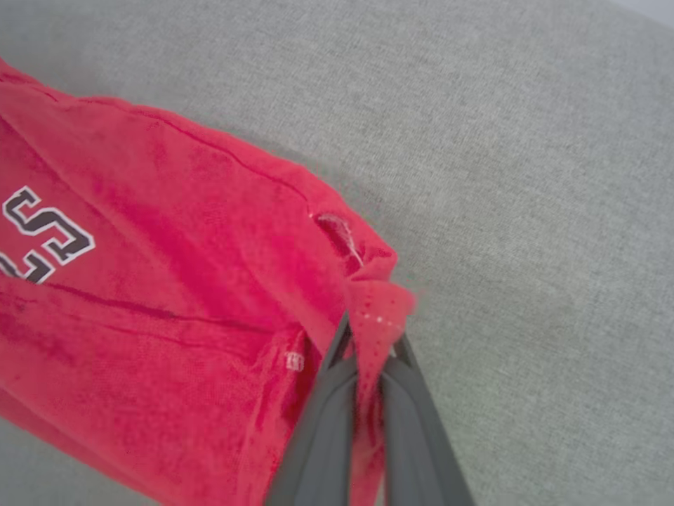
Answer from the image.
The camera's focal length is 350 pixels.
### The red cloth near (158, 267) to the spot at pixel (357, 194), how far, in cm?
about 11.3 centimeters

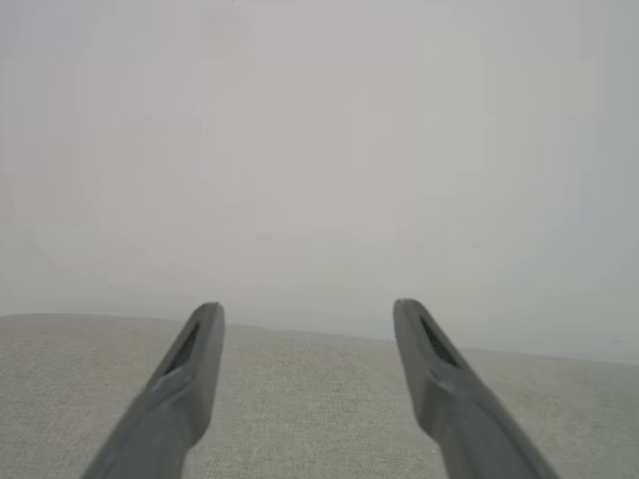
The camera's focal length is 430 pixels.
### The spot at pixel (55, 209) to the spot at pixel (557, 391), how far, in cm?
about 61.9 centimeters

